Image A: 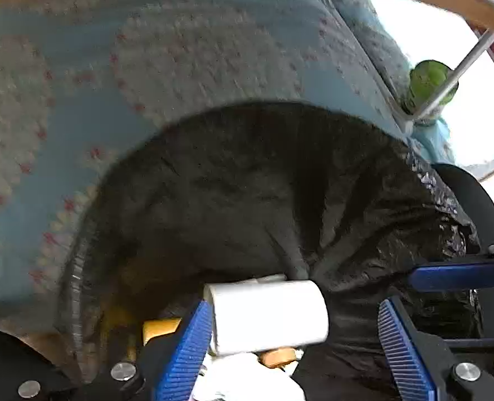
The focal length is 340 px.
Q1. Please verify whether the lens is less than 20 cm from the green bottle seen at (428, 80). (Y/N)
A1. N.

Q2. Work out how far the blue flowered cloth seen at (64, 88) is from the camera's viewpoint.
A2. Approx. 31.9 cm.

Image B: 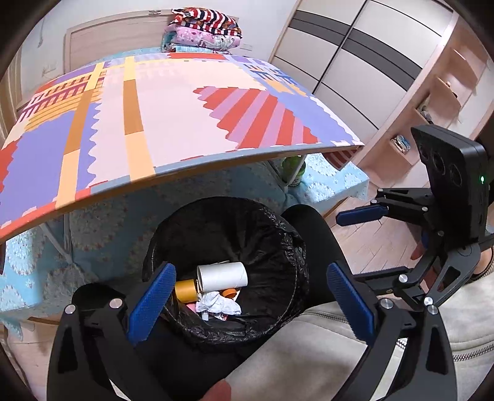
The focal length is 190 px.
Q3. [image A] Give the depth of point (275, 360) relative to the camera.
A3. Approx. 26.2 cm.

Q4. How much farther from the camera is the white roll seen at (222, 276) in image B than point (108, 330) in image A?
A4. 20.2 cm.

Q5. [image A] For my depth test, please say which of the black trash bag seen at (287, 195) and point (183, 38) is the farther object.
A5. Point (183, 38).

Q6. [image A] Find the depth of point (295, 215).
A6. Approx. 24.4 cm.

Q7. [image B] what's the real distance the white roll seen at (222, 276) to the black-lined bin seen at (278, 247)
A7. Approx. 13.0 cm.

